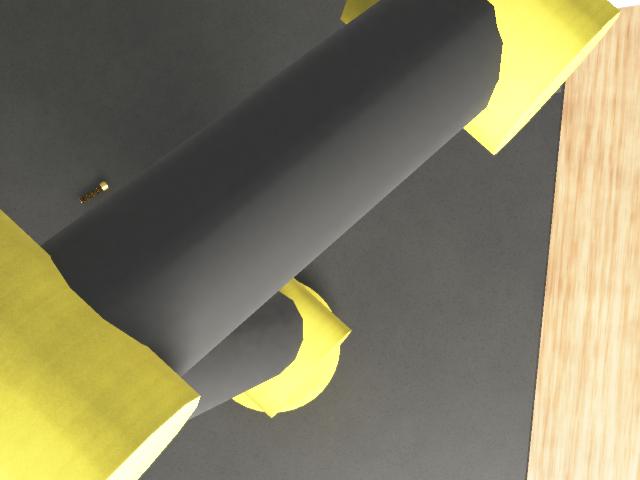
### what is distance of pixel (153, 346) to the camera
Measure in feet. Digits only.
1.6

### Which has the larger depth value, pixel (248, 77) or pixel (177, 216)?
pixel (248, 77)

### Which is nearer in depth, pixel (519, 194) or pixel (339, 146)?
pixel (339, 146)

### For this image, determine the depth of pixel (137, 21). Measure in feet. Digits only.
4.3

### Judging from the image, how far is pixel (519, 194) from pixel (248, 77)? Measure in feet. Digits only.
0.9

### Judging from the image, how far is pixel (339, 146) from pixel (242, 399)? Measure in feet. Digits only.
2.3

